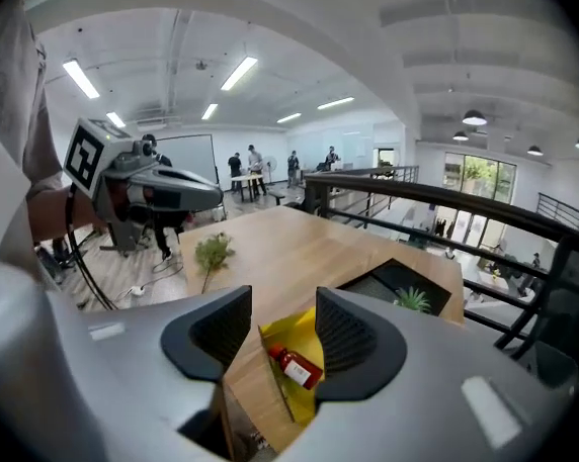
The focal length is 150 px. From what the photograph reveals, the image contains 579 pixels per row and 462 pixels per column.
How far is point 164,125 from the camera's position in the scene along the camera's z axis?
3.733 meters

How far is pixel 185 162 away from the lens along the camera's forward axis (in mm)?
2126

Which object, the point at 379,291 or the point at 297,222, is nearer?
the point at 379,291

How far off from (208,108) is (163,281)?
4533mm

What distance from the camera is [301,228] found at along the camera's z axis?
868mm

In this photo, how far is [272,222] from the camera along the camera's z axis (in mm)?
965

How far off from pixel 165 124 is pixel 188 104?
3.792 feet

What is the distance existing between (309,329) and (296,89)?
5964 millimetres

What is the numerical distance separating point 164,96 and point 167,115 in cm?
131.2

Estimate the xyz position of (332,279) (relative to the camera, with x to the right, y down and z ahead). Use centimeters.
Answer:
(14.2, 16.1, 49.3)

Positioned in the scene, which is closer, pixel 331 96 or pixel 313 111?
pixel 331 96

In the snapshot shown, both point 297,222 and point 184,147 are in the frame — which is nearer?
point 297,222

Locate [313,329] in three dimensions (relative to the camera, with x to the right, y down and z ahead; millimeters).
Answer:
(58, 233, 335)

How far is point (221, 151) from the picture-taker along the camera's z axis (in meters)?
5.373

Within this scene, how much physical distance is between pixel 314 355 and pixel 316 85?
19.054 feet

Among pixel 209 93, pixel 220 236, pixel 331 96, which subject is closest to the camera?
pixel 220 236

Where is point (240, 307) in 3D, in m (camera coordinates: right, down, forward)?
(-0.029, 0.048, 0.087)

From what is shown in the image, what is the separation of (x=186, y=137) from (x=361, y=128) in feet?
17.121

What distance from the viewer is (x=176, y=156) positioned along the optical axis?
200.4 centimetres

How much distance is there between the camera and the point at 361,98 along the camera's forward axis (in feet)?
12.402

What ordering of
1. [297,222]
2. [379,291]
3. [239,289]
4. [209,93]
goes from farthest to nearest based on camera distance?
[209,93] → [297,222] → [379,291] → [239,289]

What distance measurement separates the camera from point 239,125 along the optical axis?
539.9 cm

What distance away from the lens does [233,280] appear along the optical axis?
494 mm
